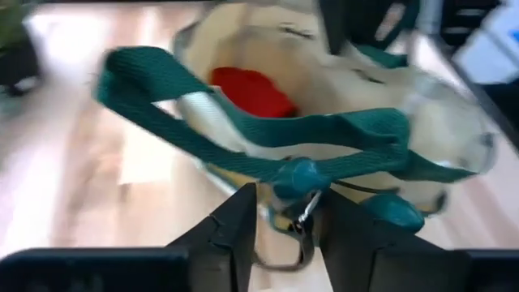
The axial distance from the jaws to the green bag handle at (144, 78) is 0.008 metres.
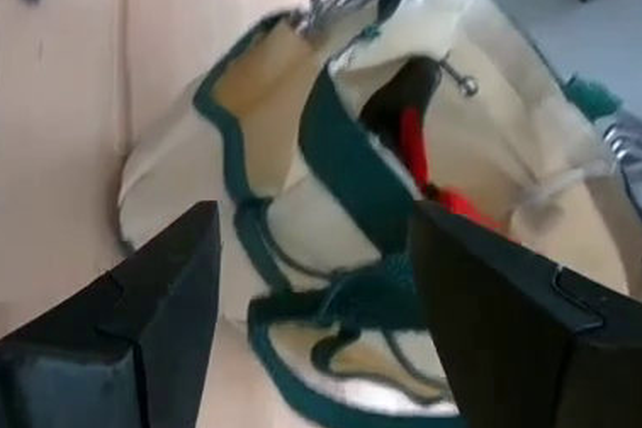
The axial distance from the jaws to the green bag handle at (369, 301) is 0.023 metres.
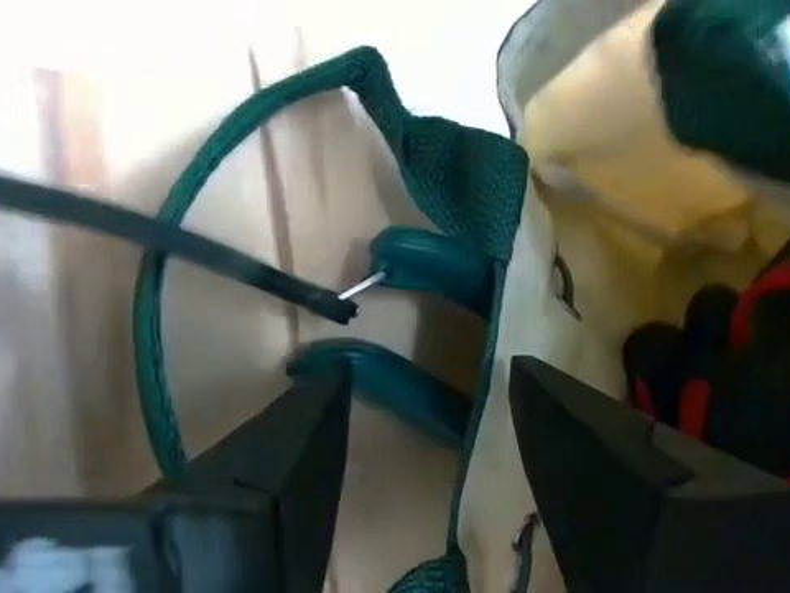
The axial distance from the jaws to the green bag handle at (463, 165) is 0.026 metres.
